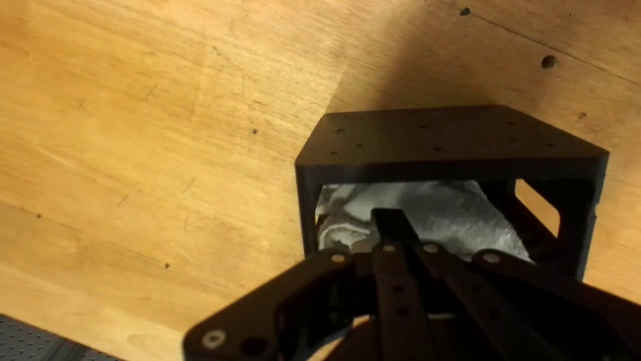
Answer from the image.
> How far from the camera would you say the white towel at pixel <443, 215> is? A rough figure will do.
Depth: 0.18 m.
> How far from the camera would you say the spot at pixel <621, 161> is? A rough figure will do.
Depth: 0.28 m.
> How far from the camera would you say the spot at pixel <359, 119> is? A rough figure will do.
Depth: 0.26 m.
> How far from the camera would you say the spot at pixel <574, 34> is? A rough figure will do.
Depth: 0.25 m.
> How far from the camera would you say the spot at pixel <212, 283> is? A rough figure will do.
Depth: 0.37 m.
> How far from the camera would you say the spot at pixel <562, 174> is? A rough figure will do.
Depth: 0.15 m.
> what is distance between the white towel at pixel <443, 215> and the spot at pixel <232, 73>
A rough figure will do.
~0.20 m
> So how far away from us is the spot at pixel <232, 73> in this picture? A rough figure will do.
Roughly 0.29 m from the viewpoint.
